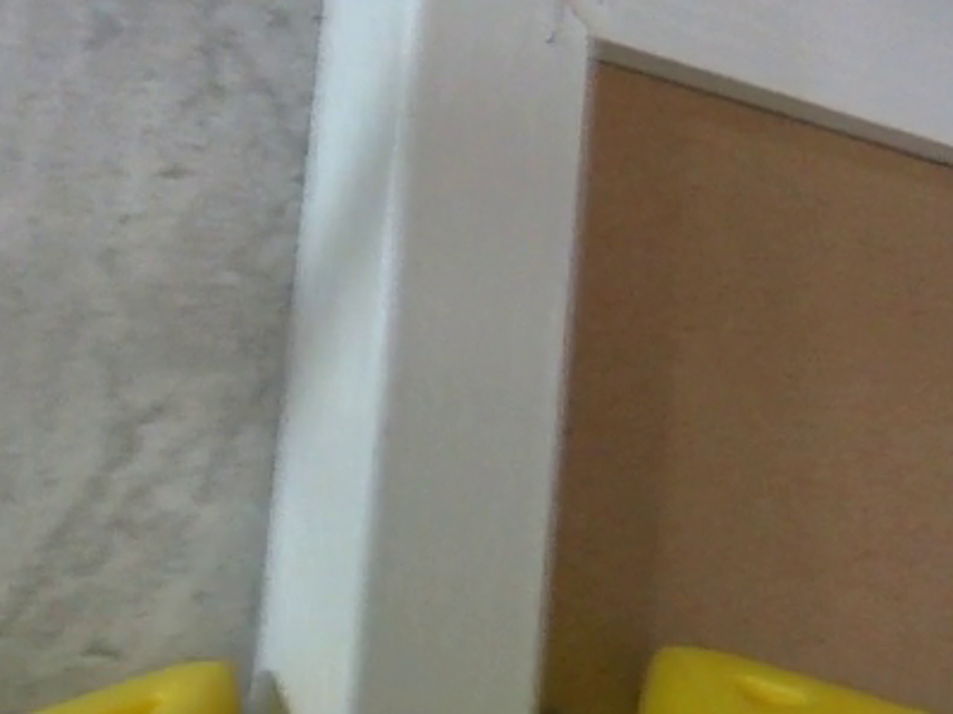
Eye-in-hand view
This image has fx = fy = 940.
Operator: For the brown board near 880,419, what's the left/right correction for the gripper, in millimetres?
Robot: right by 55 millimetres
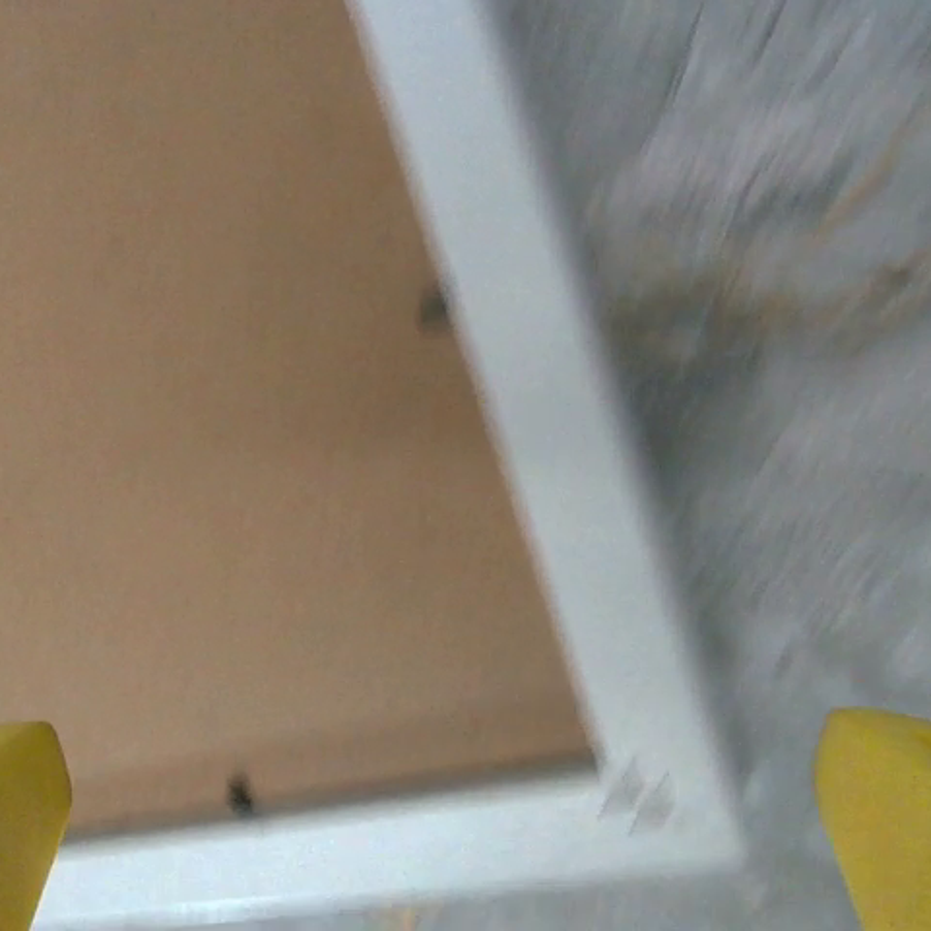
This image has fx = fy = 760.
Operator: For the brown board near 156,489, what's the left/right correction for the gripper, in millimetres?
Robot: left by 64 millimetres
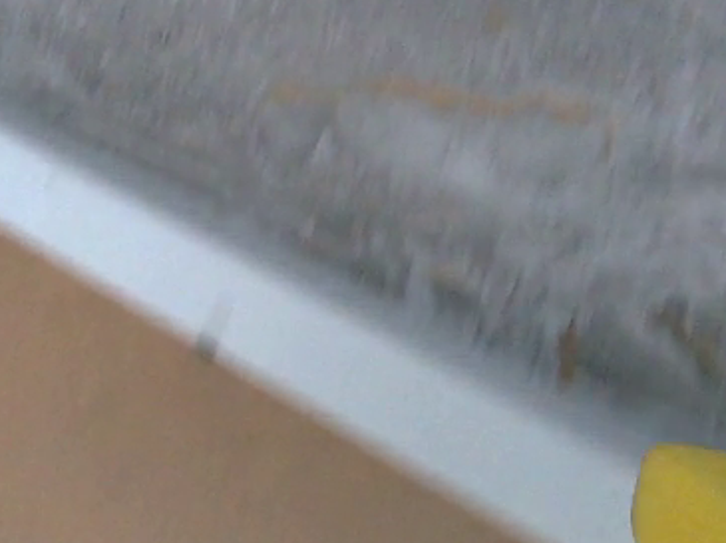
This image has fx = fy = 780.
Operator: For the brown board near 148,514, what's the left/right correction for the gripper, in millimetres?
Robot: left by 28 millimetres
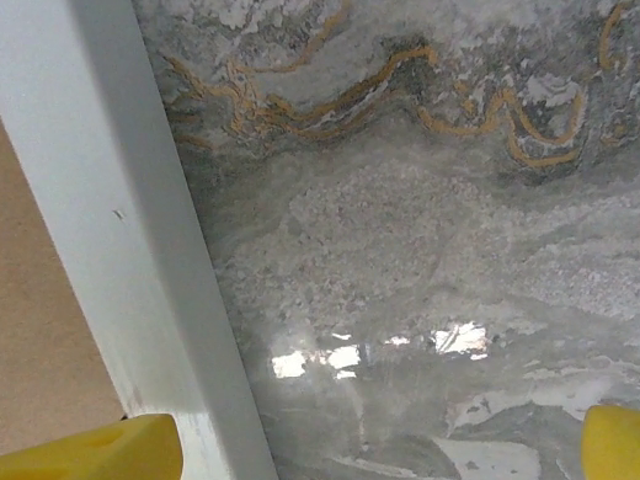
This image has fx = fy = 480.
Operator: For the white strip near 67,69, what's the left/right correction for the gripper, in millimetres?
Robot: left by 56 millimetres
